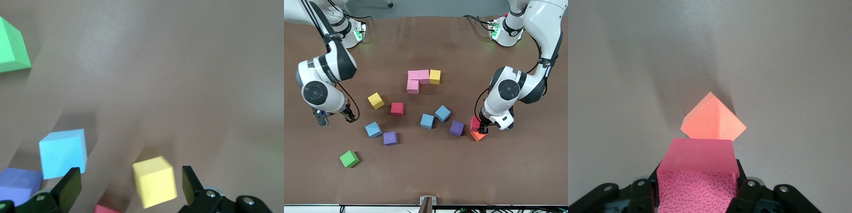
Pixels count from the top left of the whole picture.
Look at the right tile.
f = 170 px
Comparing how far the orange cube near <712, 120> and pixel <652, 71> are from the camera, the nearer is the orange cube near <712, 120>.
Taking depth into account, the orange cube near <712, 120> and the red cube near <696, 175> are 103 mm apart.
Measured from the camera, the red cube near <696, 175> is 116 mm away.
